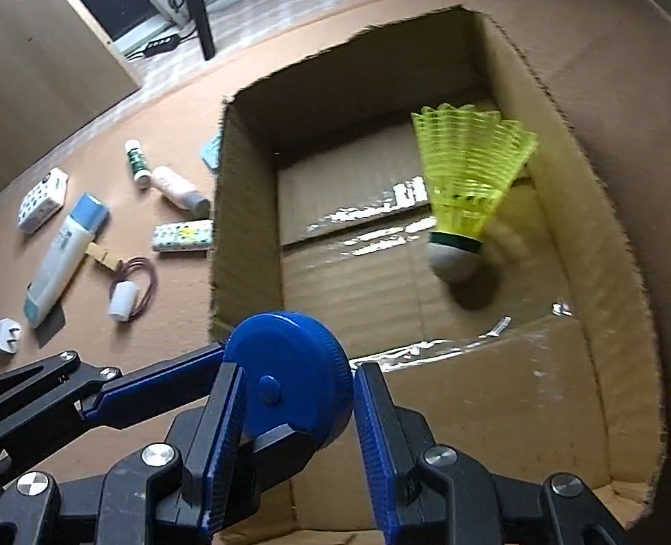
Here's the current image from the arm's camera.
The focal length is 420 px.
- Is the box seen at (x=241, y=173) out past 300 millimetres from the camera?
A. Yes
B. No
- B. No
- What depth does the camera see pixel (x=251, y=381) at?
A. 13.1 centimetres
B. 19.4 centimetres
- A. 13.1 centimetres
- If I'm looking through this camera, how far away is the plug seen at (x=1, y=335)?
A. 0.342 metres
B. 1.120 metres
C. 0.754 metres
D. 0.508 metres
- A. 0.342 metres
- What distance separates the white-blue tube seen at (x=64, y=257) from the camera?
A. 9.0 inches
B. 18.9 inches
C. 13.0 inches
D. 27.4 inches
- C. 13.0 inches
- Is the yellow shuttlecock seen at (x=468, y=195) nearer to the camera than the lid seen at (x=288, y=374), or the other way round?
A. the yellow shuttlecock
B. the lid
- B. the lid
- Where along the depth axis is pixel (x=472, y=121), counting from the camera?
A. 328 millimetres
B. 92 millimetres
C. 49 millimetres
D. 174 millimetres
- D. 174 millimetres
